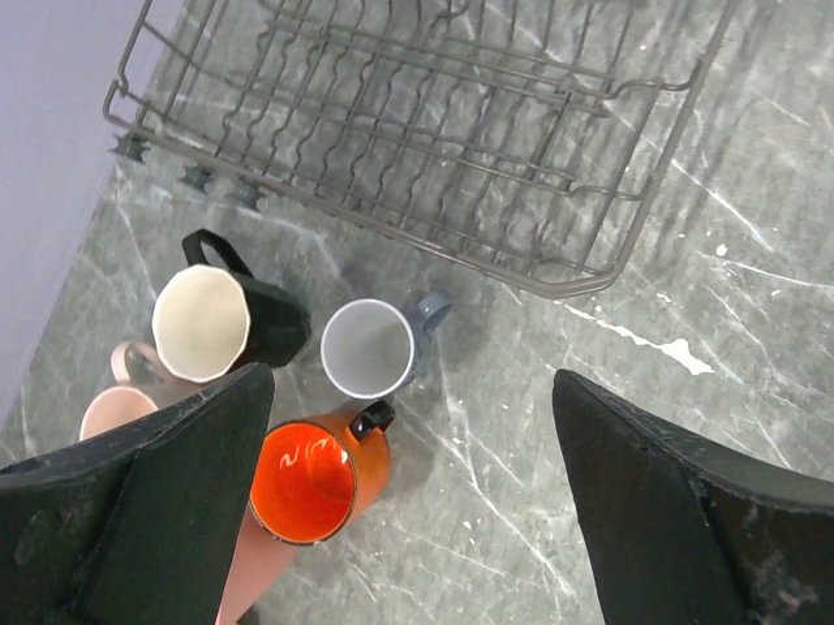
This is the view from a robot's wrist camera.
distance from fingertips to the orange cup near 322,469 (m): 0.322
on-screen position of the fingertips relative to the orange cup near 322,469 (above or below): above
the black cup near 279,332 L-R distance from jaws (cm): left: 10.9
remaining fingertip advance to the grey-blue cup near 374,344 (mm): 173
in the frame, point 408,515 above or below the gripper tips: below
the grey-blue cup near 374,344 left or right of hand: left
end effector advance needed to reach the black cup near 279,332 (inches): 6.4
